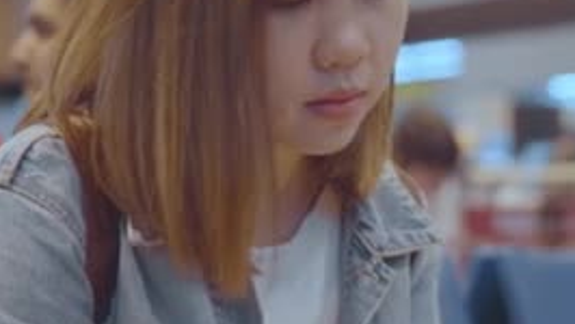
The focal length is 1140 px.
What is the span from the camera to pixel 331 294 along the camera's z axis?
1.06m

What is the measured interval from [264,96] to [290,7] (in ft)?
0.23

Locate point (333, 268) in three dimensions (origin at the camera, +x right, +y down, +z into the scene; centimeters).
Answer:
(4, 10, 107)

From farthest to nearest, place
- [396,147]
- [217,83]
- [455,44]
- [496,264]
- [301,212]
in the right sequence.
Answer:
[455,44] > [396,147] > [496,264] > [301,212] > [217,83]

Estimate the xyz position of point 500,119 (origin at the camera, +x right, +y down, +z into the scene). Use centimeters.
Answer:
(208, -41, 1120)

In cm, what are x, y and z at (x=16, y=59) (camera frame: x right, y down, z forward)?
(-60, -22, 250)

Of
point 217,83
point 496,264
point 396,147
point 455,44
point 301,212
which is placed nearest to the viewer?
point 217,83

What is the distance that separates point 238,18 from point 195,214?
155mm

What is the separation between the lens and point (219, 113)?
0.88 meters

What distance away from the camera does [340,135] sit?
3.00ft

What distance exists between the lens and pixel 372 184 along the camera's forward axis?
42.8 inches

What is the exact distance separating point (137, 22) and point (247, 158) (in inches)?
5.4

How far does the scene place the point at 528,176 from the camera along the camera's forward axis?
618 cm

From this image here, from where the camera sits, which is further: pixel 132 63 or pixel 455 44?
pixel 455 44

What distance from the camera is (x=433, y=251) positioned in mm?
1157

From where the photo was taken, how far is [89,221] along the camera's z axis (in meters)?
0.89

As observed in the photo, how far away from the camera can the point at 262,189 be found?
902 millimetres

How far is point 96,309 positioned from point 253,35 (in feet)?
0.82

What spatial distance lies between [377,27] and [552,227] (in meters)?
4.66

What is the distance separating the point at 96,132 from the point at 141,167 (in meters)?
0.06

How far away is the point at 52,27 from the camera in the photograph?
2.40 m

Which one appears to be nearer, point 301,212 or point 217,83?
point 217,83

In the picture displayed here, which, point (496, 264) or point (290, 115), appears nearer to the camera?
point (290, 115)
